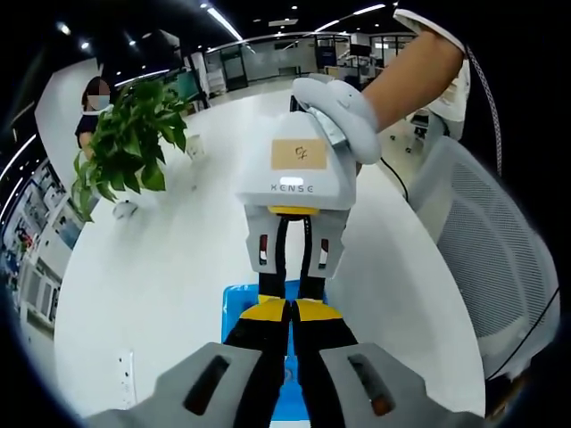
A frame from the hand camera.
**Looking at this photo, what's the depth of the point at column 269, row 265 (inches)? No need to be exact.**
Around 6 inches

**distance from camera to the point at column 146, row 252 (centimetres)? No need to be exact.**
Around 33 centimetres

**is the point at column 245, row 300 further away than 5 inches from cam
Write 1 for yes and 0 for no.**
1

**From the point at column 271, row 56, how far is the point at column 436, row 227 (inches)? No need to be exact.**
Around 260 inches

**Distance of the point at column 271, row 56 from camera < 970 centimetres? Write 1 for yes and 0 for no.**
1

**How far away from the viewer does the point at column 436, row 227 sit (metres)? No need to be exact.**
Around 0.30 metres

